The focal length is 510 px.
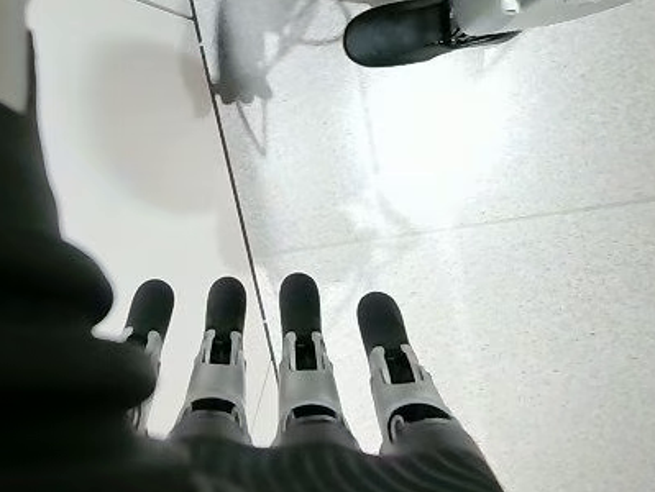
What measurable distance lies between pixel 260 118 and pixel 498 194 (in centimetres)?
28.6

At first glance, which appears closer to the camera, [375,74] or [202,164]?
[202,164]

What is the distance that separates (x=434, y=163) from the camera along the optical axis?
2.034 ft

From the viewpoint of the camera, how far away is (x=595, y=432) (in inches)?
28.78

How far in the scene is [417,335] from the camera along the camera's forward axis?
694 mm

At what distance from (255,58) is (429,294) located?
0.356 metres

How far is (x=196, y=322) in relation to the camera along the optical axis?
0.390 metres

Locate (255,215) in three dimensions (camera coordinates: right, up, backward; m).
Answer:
(-0.090, 0.038, -0.635)

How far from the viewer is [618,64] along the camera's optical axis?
58.7 cm

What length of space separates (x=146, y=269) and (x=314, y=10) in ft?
1.256

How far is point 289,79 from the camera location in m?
0.582

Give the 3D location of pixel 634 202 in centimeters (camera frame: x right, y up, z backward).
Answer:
(32.8, 5.2, -63.8)

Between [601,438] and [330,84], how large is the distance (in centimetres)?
54.3

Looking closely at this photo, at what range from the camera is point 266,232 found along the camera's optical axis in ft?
2.107

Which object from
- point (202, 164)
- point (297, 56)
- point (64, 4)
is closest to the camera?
point (64, 4)

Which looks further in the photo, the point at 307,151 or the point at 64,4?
the point at 307,151

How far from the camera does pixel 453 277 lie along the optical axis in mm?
667

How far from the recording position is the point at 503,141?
0.613 meters

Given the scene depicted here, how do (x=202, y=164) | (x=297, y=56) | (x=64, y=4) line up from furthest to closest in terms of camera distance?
(x=297, y=56), (x=202, y=164), (x=64, y=4)

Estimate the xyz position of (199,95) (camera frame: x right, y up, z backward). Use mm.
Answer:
(-123, 146, -475)

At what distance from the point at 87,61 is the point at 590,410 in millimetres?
699

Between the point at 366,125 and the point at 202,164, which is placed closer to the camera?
the point at 202,164

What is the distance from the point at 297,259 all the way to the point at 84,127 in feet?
1.363
